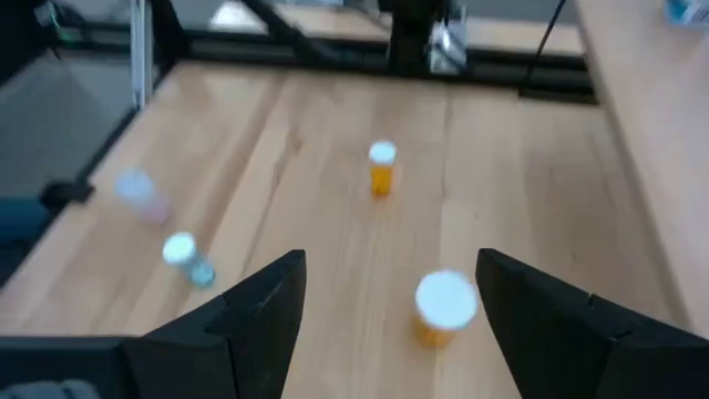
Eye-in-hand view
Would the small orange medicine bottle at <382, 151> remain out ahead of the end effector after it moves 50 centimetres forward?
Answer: no
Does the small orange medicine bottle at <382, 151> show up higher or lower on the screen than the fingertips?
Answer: higher
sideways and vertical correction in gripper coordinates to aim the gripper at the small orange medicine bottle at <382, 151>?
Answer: 1.6 centimetres right and 2.4 centimetres down
